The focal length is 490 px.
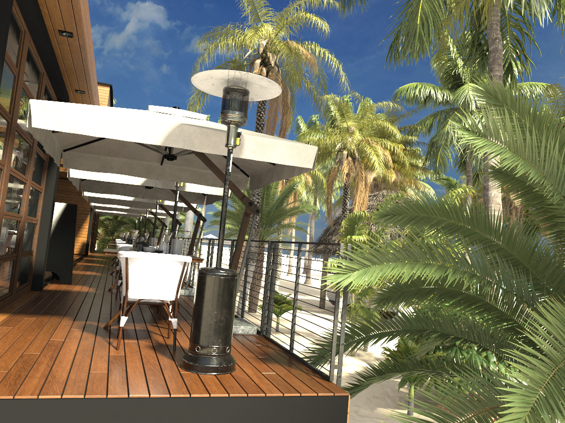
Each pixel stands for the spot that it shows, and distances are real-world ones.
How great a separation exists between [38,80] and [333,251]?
57.4 feet

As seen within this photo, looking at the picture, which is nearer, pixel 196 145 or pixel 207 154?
pixel 196 145

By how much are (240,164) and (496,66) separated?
783cm

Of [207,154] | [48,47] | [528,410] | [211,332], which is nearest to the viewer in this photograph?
[528,410]

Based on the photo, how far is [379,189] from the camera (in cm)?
2941

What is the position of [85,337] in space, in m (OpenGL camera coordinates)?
(-1.71, -1.17, -4.24)

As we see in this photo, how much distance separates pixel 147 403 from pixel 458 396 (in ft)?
6.03

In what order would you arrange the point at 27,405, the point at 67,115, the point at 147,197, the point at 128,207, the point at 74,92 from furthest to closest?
1. the point at 128,207
2. the point at 147,197
3. the point at 74,92
4. the point at 67,115
5. the point at 27,405

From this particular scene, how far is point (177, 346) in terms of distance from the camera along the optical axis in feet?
13.8

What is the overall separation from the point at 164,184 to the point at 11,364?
4.34 meters

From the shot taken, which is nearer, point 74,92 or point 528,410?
point 528,410

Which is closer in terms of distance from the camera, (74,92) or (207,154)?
(207,154)

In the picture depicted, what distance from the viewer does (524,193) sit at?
508 centimetres

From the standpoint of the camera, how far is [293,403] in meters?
3.11

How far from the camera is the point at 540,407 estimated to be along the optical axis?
205 cm

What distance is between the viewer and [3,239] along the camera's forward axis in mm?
4989

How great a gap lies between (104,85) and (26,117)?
16025 millimetres

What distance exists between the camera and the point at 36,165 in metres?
6.40

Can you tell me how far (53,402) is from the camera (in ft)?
8.77

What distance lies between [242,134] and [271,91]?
54 centimetres

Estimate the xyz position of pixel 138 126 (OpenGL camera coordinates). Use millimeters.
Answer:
(-1171, 616, -3969)

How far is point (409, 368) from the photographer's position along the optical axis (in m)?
4.56

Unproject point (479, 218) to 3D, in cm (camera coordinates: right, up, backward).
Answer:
(181, -15, -450)
